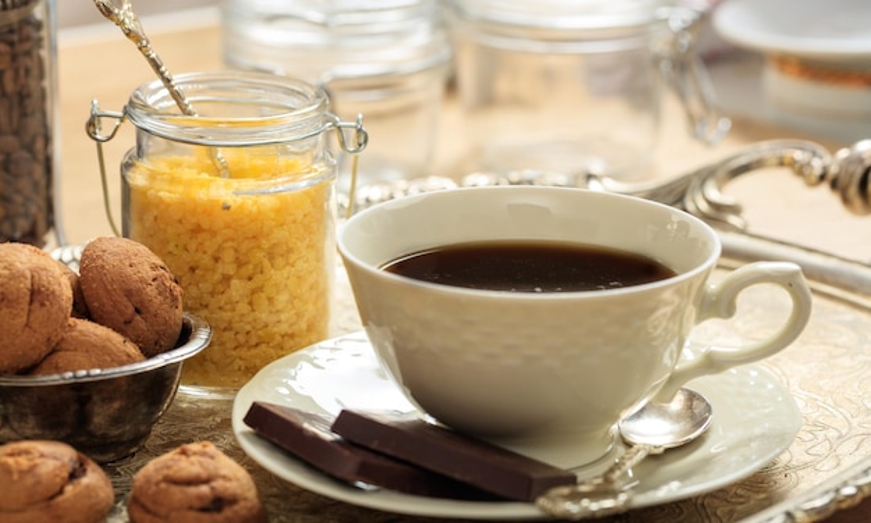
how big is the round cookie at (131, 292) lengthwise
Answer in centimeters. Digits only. 4
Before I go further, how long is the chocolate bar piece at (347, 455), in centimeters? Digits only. 6
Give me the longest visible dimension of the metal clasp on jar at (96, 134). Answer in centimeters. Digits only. 8
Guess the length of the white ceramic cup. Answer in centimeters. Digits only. 11
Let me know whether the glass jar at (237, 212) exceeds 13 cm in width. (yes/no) no
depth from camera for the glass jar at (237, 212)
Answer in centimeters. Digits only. 58
